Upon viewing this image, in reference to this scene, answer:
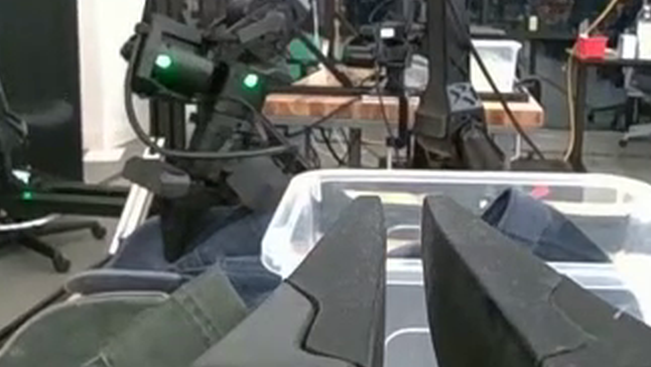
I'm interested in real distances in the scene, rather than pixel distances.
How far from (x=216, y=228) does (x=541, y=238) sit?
0.310 meters

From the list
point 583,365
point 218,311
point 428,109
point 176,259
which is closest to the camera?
point 583,365

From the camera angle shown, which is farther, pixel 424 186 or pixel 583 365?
pixel 424 186

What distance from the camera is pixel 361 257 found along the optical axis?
0.267 ft

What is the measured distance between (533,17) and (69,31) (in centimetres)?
283.4

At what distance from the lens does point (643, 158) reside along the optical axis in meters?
4.542

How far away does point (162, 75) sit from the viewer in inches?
23.18

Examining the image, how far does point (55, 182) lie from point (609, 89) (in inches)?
169.99

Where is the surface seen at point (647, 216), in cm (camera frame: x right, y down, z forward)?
(21.1, 2.1, 42.1)

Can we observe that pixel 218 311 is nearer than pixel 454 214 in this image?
No

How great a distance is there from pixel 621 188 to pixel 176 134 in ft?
1.750

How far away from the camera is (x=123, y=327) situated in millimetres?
470

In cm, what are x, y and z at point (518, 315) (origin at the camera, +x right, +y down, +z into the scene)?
(2.0, 1.3, 6.8)

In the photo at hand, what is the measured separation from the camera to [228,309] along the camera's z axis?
0.478 meters

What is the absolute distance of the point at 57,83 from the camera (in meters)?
3.180

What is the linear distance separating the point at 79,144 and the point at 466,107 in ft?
9.505

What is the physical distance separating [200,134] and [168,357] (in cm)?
22.9

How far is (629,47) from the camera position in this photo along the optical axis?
12.270 feet

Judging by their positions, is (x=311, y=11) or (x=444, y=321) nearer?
(x=444, y=321)

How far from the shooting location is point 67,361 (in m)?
0.467

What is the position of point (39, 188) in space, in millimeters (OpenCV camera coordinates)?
(-378, 5, 886)

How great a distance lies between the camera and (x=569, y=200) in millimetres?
454

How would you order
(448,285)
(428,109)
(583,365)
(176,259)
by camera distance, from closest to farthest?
1. (583,365)
2. (448,285)
3. (176,259)
4. (428,109)
